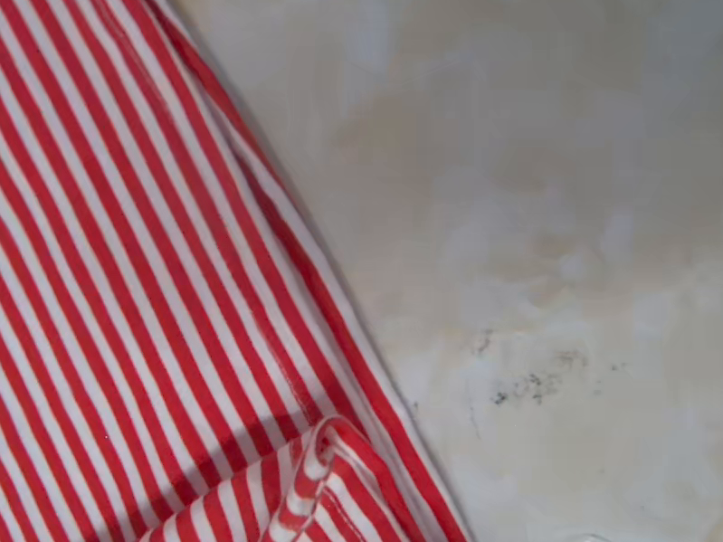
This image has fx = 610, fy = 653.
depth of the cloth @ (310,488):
6.5 inches.
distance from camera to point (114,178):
7.1 inches.
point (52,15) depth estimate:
7.1 inches.
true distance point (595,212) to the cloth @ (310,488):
4.1 inches.
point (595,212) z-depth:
6.9 inches.
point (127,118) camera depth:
7.1 inches.
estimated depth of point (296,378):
7.0 inches.
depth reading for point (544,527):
7.0 inches.
